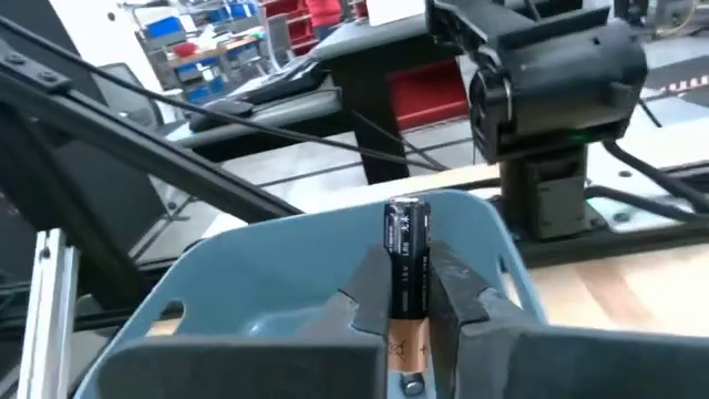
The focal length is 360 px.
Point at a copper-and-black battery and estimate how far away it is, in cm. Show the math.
Location: (407, 211)
Opposite edges: (407, 197), (407, 371)
Apparent size = 371 - 197 = 174 px
Physical size ≈ 4.2 cm
Depth = focal length × physical size / apparent size = 360 × 4.2 / 174 = 8.7 cm
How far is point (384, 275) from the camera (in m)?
0.083
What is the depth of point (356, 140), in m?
0.626
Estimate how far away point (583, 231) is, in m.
0.248
